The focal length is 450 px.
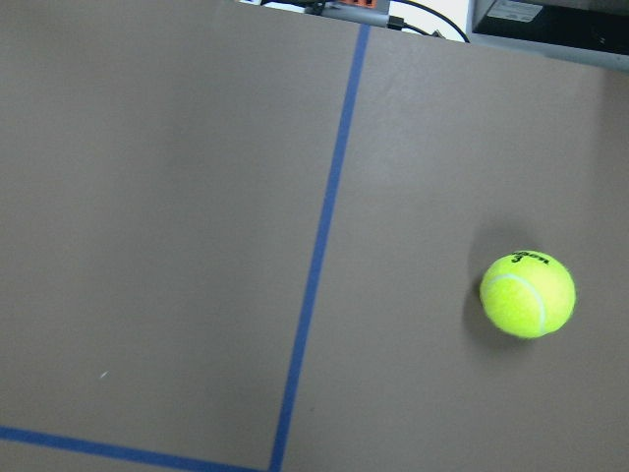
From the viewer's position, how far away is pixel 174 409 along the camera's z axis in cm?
37.5

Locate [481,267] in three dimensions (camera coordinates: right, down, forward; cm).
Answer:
(14.8, 3.0, 40.3)

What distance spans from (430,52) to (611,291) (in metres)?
0.273

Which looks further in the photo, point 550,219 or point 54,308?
point 550,219

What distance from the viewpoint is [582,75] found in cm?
42.9

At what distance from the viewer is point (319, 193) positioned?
404 millimetres

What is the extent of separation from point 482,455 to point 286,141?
319mm

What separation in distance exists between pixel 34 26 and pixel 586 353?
1.887 ft

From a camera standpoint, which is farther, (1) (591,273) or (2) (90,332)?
(1) (591,273)

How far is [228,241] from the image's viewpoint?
0.395 m

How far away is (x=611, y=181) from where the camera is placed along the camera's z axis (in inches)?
16.44

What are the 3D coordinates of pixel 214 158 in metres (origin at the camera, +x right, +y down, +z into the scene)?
(-0.089, -0.067, 0.403)

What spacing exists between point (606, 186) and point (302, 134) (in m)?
0.284

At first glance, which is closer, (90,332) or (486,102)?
(90,332)

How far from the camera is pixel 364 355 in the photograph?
388mm

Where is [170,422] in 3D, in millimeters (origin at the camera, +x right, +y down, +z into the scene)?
(-119, 155, 373)

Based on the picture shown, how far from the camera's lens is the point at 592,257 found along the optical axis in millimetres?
408

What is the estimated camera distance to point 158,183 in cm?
39.9

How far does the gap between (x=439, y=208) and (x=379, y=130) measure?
90 millimetres

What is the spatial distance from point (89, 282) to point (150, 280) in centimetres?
5.1

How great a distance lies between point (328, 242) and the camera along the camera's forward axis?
1.309 ft
